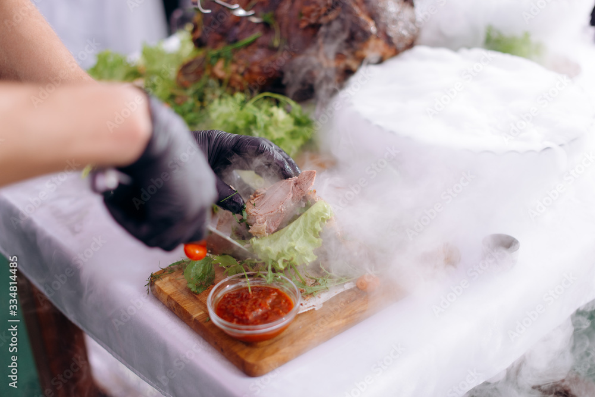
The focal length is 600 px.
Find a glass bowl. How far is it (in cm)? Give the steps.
Location: (255, 328)
Edges: (206, 307), (298, 306)
Apparent span = sqrt((298 - 206)^2 + (307 - 306)^2) = 92 px
Physical span ≈ 8.5 cm
Depth = focal length * physical span / apparent span = 600 * 8.5 / 92 = 55.4 cm
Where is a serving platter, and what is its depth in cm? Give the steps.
Location: (281, 343)
Edges: (151, 292), (403, 297)
Apparent span = sqrt((403 - 151)^2 + (297 - 292)^2) = 252 px
Physical span ≈ 24.5 cm
Depth = focal length * physical span / apparent span = 600 * 24.5 / 252 = 58.3 cm
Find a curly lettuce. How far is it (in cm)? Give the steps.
Location: (294, 239)
Edges: (263, 261), (332, 211)
Apparent span = sqrt((332 - 263)^2 + (261 - 211)^2) = 85 px
Physical span ≈ 8.8 cm
Depth = focal length * physical span / apparent span = 600 * 8.8 / 85 = 62.1 cm
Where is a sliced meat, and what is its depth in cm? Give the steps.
Location: (279, 203)
Edges: (250, 226), (315, 175)
Apparent span = sqrt((315 - 250)^2 + (226 - 175)^2) = 83 px
Physical span ≈ 8.9 cm
Depth = focal length * physical span / apparent span = 600 * 8.9 / 83 = 64.3 cm
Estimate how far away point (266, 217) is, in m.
0.637
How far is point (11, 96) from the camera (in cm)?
38.7
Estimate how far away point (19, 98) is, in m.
0.387
